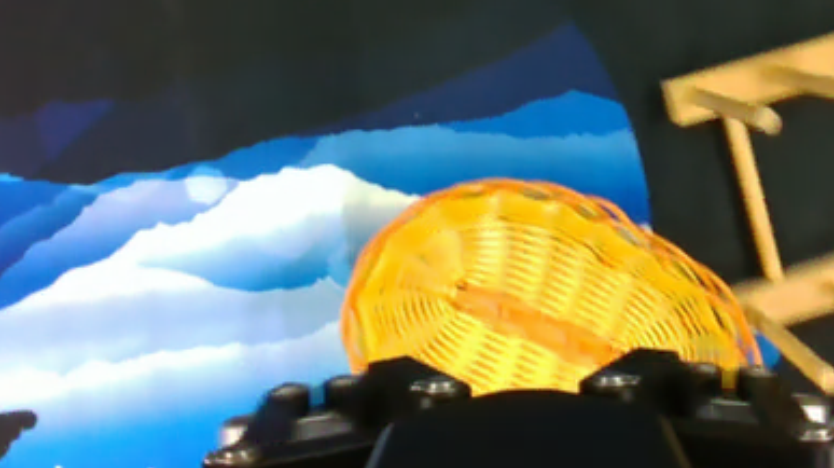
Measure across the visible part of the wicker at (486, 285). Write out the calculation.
Actual size ~ 18.2 cm
Edge pixels: (349, 289), (719, 279)
Apparent size = sqrt((719 - 349)**2 + (289 - 279)**2) = 370 px
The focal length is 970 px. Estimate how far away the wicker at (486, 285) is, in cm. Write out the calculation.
Distance from the camera = focal length * actual size / apparent size = 970 * 18.2 / 370 = 47.7 cm
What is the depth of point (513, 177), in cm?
49.6
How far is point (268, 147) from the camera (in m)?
0.478
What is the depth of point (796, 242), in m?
0.522
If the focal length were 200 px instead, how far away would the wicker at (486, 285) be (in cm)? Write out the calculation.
Distance from the camera = focal length * actual size / apparent size = 200 * 18.2 / 370 = 9.8 cm
